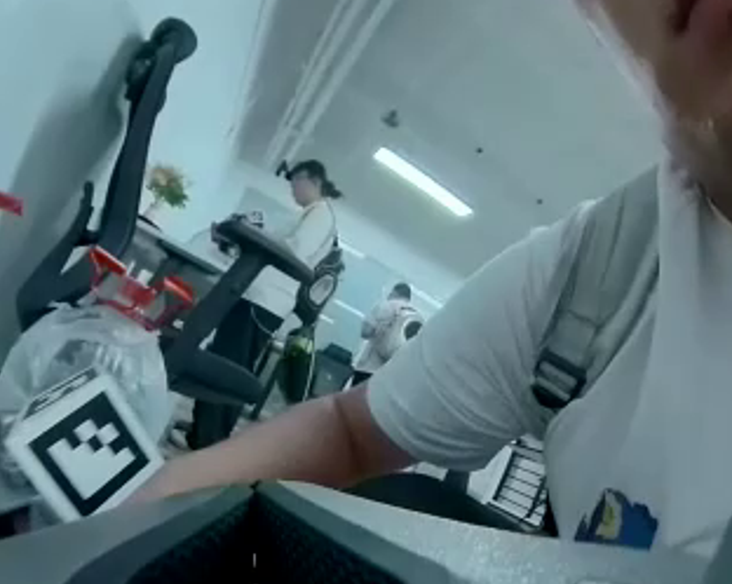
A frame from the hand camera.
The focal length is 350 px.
Which one is deeper in the image, the surface at x=282, y=55 or the surface at x=12, y=507?
=> surface at x=282, y=55
How long would a straight line from the surface at x=353, y=240 to the surface at x=12, y=507 be (feet)? Just the number.
=> 14.9
Guess how far the surface at x=327, y=141 is from the lens. I need it in feet. Just the number.
=> 12.5
Okay, the surface at x=245, y=144 versus the surface at x=353, y=240: which one's closer to the camera?
=> surface at x=245, y=144
Estimate how far from the lens the surface at x=357, y=233 is. I need it in feet. Just the number.
=> 15.1
Camera-to-surface at x=50, y=174 range (feet)? Just the number.
=> 2.0
